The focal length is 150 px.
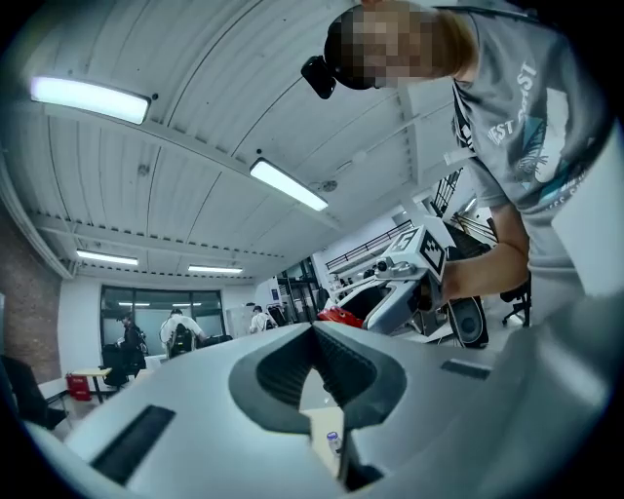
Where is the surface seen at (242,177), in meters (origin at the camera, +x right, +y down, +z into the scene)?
(-0.805, -0.816, 1.511)

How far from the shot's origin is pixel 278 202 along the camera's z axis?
2.350 metres

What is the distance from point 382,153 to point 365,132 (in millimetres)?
569

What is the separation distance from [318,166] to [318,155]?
17.7 centimetres

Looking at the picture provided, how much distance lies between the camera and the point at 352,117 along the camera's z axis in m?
1.338

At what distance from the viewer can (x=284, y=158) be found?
1.646 metres

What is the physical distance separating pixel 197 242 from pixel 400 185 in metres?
4.454

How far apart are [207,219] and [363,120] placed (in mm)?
2690

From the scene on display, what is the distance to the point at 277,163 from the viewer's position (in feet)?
5.522

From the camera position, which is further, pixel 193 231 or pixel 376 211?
pixel 376 211

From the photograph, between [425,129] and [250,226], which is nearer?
[425,129]

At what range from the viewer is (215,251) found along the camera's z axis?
2.909m

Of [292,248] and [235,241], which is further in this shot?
[292,248]

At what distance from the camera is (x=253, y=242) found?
10.667ft

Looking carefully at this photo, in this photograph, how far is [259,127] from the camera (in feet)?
3.960

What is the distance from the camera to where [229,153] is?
4.420 ft

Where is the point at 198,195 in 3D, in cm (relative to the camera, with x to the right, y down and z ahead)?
(-155.4, -72.7, 165.7)

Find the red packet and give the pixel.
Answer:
(335, 315)
